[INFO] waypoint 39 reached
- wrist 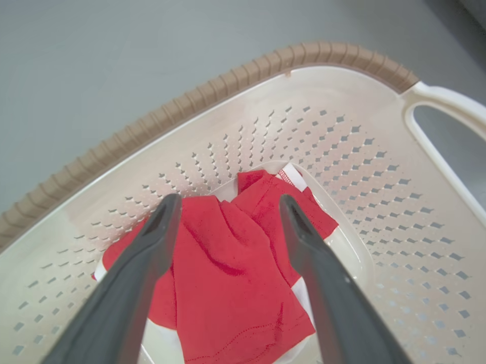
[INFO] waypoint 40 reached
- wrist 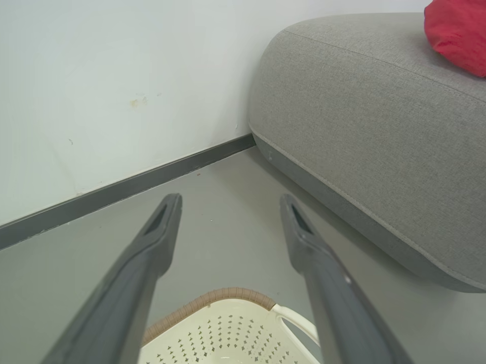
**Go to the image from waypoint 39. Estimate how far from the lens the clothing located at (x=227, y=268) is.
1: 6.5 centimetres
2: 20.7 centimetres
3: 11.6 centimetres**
2: 20.7 centimetres

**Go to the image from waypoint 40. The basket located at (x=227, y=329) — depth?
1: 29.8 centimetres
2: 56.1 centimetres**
1: 29.8 centimetres

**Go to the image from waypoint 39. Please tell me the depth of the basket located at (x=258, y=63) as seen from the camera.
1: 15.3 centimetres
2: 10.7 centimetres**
1: 15.3 centimetres

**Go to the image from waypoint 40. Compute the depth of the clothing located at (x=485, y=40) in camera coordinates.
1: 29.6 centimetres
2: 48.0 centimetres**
1: 29.6 centimetres

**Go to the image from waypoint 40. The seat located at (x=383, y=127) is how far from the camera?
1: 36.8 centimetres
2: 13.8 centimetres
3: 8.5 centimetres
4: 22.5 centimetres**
1: 36.8 centimetres

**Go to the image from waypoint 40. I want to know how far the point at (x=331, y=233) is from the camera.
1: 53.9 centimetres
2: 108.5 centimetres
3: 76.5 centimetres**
1: 53.9 centimetres

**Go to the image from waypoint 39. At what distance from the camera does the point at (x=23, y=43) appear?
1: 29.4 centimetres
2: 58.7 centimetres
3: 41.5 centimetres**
1: 29.4 centimetres

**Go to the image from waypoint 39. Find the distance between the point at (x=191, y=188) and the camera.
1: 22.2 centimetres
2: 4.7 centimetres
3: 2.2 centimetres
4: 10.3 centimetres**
1: 22.2 centimetres

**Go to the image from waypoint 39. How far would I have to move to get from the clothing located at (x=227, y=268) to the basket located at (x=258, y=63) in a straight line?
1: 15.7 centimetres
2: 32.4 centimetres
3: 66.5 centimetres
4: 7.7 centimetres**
1: 15.7 centimetres

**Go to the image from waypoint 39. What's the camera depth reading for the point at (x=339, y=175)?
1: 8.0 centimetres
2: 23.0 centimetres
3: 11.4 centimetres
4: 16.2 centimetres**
2: 23.0 centimetres

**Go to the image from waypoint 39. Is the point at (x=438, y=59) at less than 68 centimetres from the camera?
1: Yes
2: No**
1: Yes

